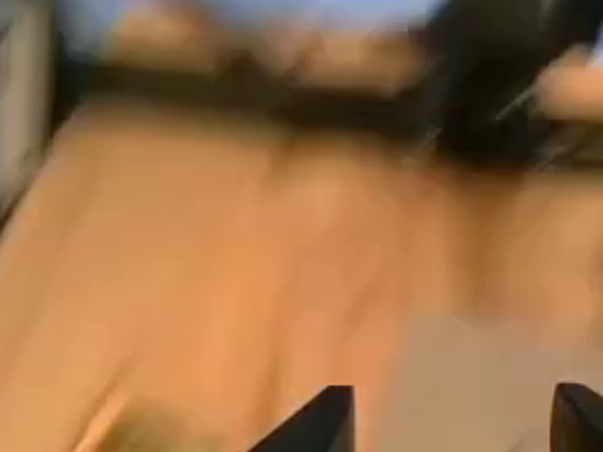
Is it point (142, 408) or point (568, 266) that's farther from the camera?
[A] point (568, 266)
[B] point (142, 408)
[A] point (568, 266)

Find the depth of point (435, 395).
[A] 76.8 centimeters
[B] 18.7 centimeters
[C] 30.0 centimeters
[D] 48.0 centimeters
[D] 48.0 centimeters

Range to point (377, 180)?
[A] 62.3 centimeters
[B] 40.1 centimeters
[A] 62.3 centimeters

Depth reading at point (83, 105)?
[A] 100.2 centimeters
[B] 46.5 centimeters
[C] 68.3 centimeters
[D] 31.7 centimeters
[C] 68.3 centimeters

